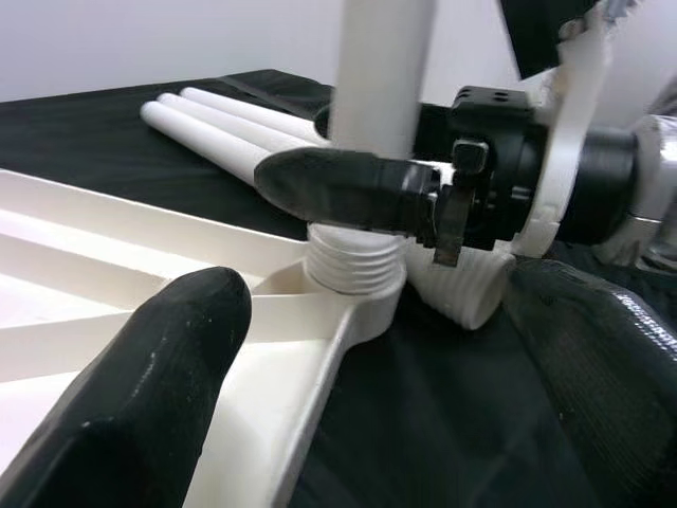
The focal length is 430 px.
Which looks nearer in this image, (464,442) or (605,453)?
(605,453)

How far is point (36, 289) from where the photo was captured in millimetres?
234

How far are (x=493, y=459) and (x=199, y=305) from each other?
175 millimetres

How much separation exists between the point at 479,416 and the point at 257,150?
0.25 m

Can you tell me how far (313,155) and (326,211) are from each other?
0.02 m

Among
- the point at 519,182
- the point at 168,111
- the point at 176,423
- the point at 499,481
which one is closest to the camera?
the point at 176,423

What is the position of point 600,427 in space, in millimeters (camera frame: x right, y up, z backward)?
(40, -27, -67)

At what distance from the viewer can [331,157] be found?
0.13 m

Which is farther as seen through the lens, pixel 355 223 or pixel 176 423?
pixel 355 223

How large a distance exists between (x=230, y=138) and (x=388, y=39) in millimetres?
260

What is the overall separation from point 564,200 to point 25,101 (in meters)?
0.57

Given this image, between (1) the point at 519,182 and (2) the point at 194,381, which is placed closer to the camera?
(2) the point at 194,381

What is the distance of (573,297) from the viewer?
0.248 ft

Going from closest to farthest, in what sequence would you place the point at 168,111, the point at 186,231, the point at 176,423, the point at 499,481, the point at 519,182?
the point at 176,423, the point at 519,182, the point at 499,481, the point at 186,231, the point at 168,111

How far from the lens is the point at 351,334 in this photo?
221 mm

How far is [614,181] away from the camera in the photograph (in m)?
0.14

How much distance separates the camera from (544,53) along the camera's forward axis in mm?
127

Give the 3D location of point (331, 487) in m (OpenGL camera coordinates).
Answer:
(-0.004, -0.096, -0.176)

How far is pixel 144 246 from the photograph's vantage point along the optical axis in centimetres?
27.0

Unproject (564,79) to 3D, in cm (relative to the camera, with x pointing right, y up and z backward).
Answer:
(6.5, 5.1, -12.5)

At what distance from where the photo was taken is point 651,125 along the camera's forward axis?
0.460ft

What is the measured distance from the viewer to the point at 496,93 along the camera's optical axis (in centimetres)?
15.5

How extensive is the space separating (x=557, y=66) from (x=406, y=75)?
45 mm
